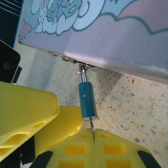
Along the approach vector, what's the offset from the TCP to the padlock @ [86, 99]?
1.1 cm

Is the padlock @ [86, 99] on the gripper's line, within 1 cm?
no

